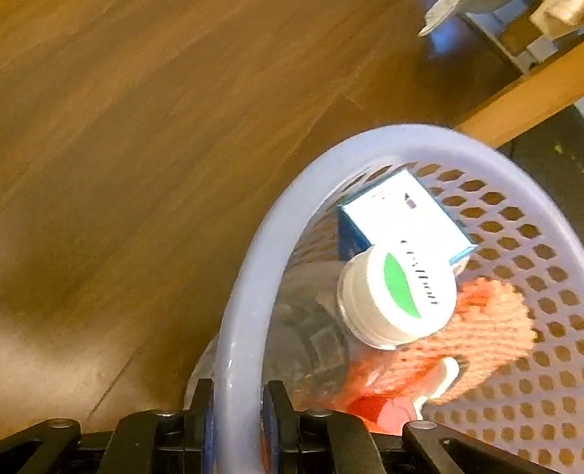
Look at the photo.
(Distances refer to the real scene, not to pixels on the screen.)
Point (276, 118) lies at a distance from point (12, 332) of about 30.0 cm.
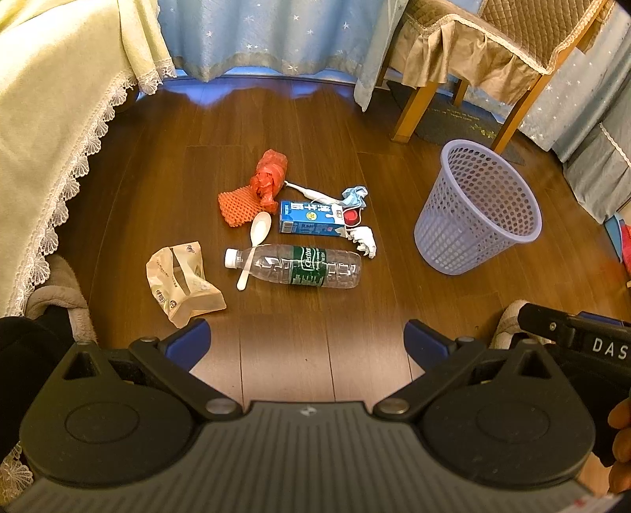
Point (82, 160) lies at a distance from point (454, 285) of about 80.6 cm.
